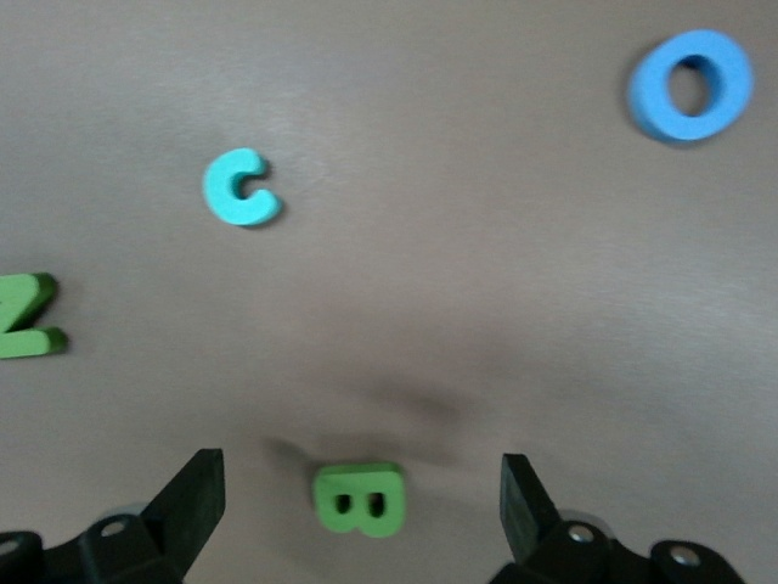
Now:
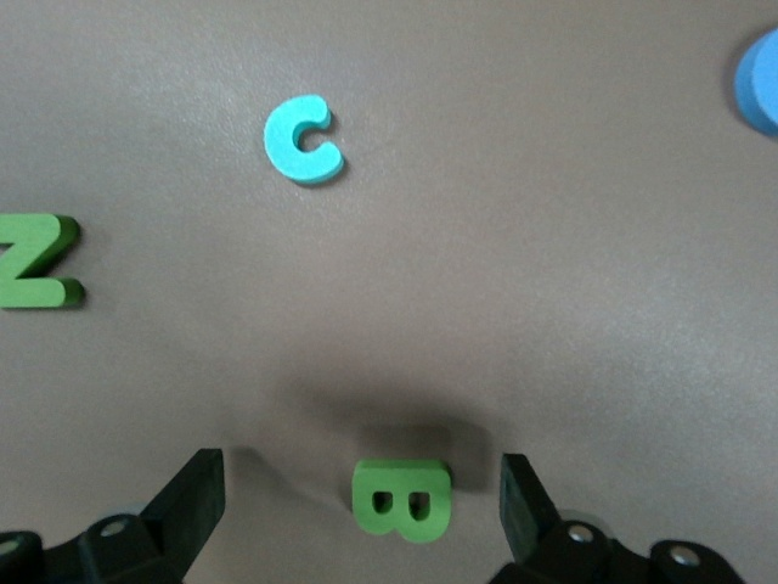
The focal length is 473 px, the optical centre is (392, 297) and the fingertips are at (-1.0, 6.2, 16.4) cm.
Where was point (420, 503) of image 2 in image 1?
[378, 502]
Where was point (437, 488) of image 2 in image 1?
[391, 488]
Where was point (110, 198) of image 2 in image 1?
[79, 254]
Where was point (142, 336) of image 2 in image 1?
[122, 372]
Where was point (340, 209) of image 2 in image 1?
[283, 245]
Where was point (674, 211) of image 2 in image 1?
[589, 218]
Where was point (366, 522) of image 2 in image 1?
[330, 522]
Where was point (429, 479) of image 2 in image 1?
[383, 481]
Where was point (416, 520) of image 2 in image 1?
[374, 517]
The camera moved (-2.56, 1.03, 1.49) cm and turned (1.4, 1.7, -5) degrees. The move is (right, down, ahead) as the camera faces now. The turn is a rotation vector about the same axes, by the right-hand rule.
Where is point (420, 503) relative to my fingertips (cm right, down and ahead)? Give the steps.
Match in image 1: (378, 502)
Lens distortion: small
Corrected for the turn = (378, 502) rotated by (-1.4, -1.7, 5) degrees = (345, 514)
Shift in x = 345 - 420 = -75 px
Pixels from centre = 345 - 392 = -47 px
Depth = (focal length * move right - pixels from centre * move ahead) / shift = (473 * (-2.56) - (-47) * 1.49) / (-75) = (-1210.88 - (-70.03)) / (-75) = -1140.85 / (-75) = 15.2 cm
Right of the camera = (x - centre x) * depth / focal length = (420 - 392) * 15.2 / 473 = 0.9 cm
Down from the camera = (y - centre y) * depth / focal length = (503 - 297) * 15.2 / 473 = 6.6 cm
From the fingertips = (right, down, depth) - fingertips = (0.9, 6.6, 15.2) - (-1.0, 6.2, 16.4) = (1.9, 0.4, -1.2) cm
If I closed now, would that point be between the fingertips? yes
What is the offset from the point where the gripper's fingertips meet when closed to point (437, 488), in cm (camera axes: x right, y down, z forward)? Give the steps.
Match in image 1: (391, 488)
Lens distortion: small
Corrected for the turn = (391, 488) rotated by (-1.4, -1.7, 5) degrees = (360, 500)
Shift in x = 360 - 437 = -77 px
Pixels from centre = 360 - 392 = -32 px
Depth = (focal length * move right - pixels from centre * move ahead) / shift = (473 * (-2.56) - (-32) * 1.49) / (-77) = (-1210.88 - (-47.68)) / (-77) = -1163.2 / (-77) = 15.1 cm
Right of the camera = (x - centre x) * depth / focal length = (437 - 392) * 15.1 / 473 = 1.4 cm
Down from the camera = (y - centre y) * depth / focal length = (488 - 297) * 15.1 / 473 = 6.1 cm
From the fingertips = (right, down, depth) - fingertips = (1.4, 6.1, 15.1) - (-1.0, 6.2, 16.4) = (2.4, -0.1, -1.3) cm
If I closed now, would that point be between the fingertips? maybe
